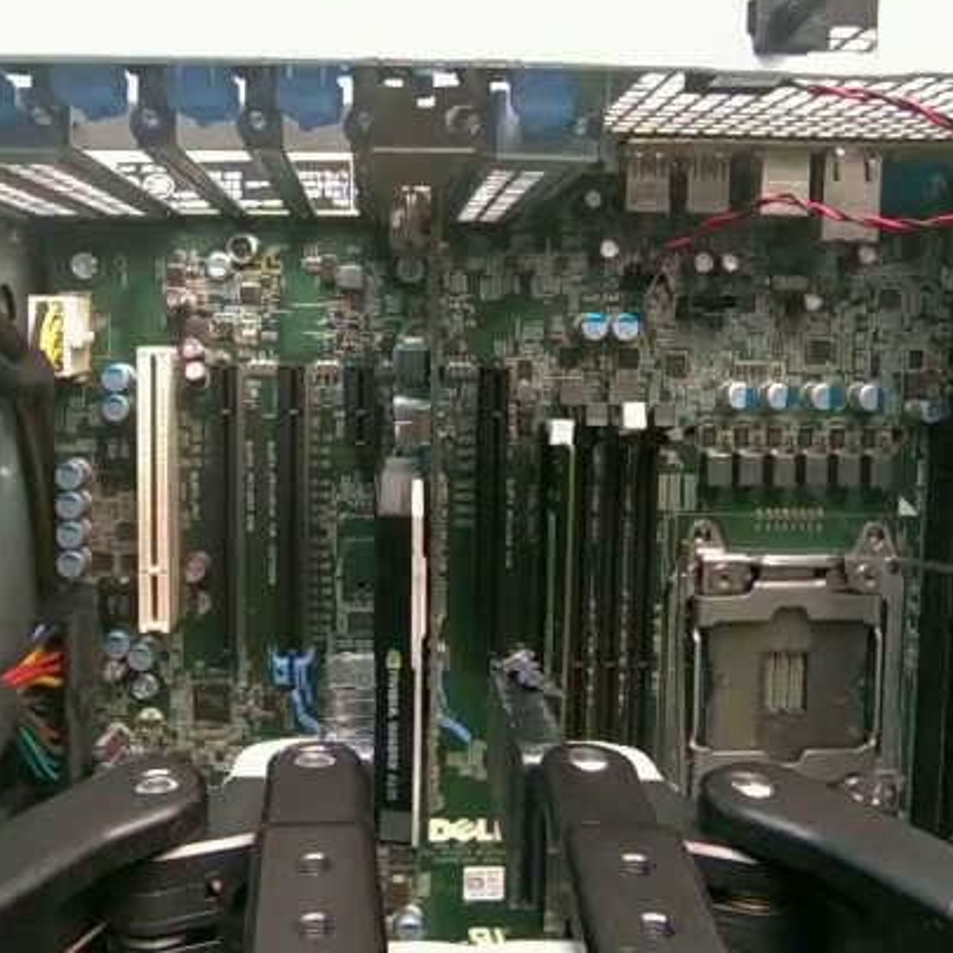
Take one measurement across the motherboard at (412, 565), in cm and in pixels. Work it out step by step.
True size ≈ 26.4 cm
Endpoints: (102, 605), (933, 500)
Apparent size = sqrt((933 - 102)^2 + (605 - 500)^2) = 838 px
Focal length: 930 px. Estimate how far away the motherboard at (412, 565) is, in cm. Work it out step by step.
Distance from the camera = focal length * true size / apparent size = 930 * 26.4 / 838 = 29.3 cm
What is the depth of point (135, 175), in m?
0.208
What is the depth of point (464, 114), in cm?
17.2
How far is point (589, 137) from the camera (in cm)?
17.7
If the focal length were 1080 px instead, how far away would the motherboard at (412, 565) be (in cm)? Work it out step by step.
Distance from the camera = focal length * true size / apparent size = 1080 * 26.4 / 838 = 34.0 cm
